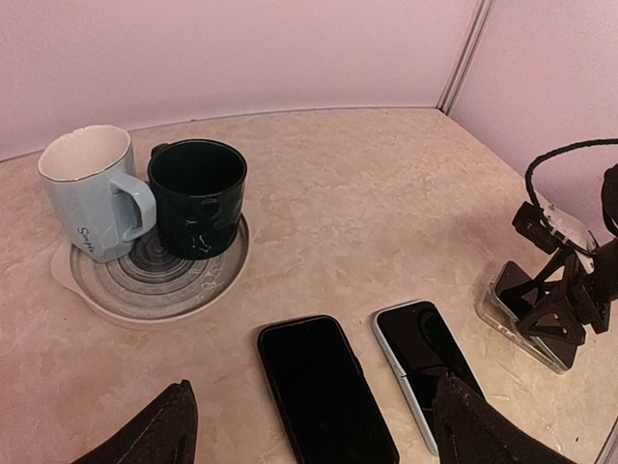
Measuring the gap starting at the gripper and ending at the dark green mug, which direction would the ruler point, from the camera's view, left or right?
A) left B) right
A)
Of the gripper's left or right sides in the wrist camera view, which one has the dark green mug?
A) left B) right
A)
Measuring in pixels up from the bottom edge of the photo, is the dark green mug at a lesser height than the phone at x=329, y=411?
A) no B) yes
A)
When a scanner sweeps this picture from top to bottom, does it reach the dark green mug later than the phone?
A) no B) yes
A)
